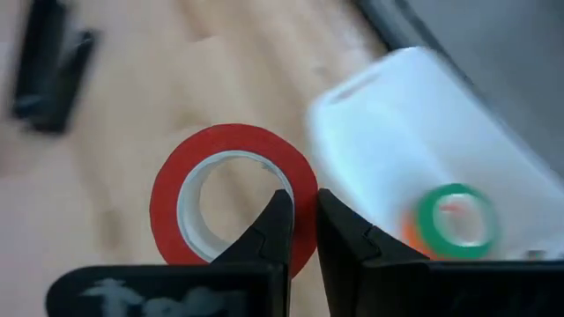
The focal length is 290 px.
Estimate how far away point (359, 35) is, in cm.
35.6
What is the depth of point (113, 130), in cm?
27.0
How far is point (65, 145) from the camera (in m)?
0.259
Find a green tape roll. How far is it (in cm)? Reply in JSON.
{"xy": [456, 219], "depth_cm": 23.4}
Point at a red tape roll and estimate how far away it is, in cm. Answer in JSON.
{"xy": [224, 137], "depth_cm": 11.1}
